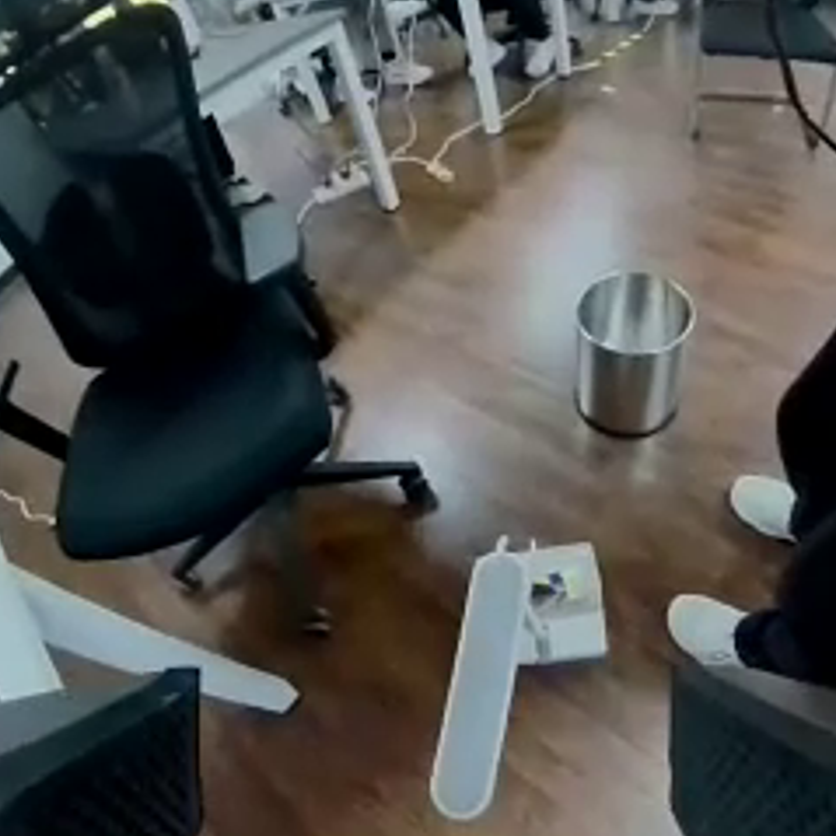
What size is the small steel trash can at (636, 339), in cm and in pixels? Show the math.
Physical span: about 35.4 cm
Opposite edges: (636, 274), (636, 435)
Apparent span = 435 - 274 = 161 px
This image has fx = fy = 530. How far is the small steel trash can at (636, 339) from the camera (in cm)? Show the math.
Distance from the camera = focal length * physical span / apparent span = 530 * 35.4 / 161 = 116.5 cm
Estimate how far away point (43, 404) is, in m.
1.844
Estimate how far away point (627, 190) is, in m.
1.696
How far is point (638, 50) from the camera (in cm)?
241.2
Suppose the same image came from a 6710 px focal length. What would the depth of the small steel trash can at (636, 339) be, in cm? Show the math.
Distance from the camera = focal length * physical span / apparent span = 6710 * 35.4 / 161 = 1475.4 cm
